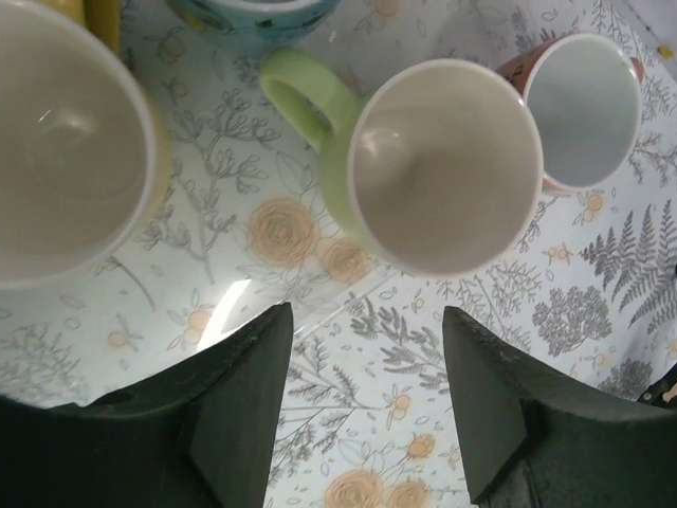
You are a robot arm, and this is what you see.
### Estimate how far from the lens the point at <391, 347> is. (Unit: cm) Roughly is fine. Leave out the unit.
29

### Estimate the camera's range to the point at <234, 171>. (Unit: cm) Roughly is fine. Leave out the unit.
25

### Let me know the depth of the point at <592, 397>. (Unit: cm) Roughly is fine. Leave out the unit.
7

### Find which of the point at <533, 301> and the point at <28, 411> lies farther from the camera.
point at <533, 301>

### Let me know the depth of the point at <599, 235>. (Unit: cm) Roughly is fine. Leave out the unit.
31

### Is the point at <370, 420> more distant from the camera than 10 cm? Yes or no?
Yes

